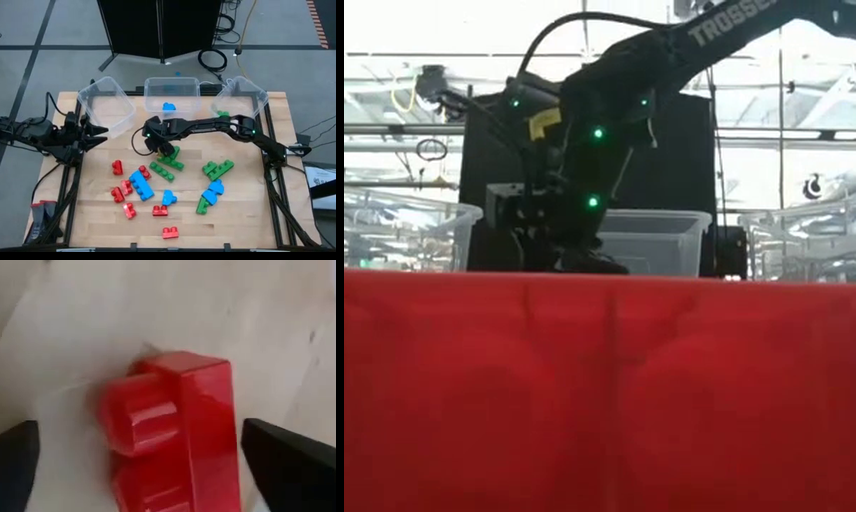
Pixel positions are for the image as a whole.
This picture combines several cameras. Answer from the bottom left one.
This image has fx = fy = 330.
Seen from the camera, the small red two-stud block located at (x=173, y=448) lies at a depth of 11.1 centimetres.
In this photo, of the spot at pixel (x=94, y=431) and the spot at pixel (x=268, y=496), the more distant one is the spot at pixel (x=94, y=431).
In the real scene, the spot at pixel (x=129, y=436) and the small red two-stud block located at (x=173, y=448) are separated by 1.7 centimetres, point to point.
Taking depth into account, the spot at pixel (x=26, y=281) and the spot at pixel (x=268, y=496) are 9.5 centimetres apart.
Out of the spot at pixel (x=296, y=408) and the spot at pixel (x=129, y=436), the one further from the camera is the spot at pixel (x=296, y=408).
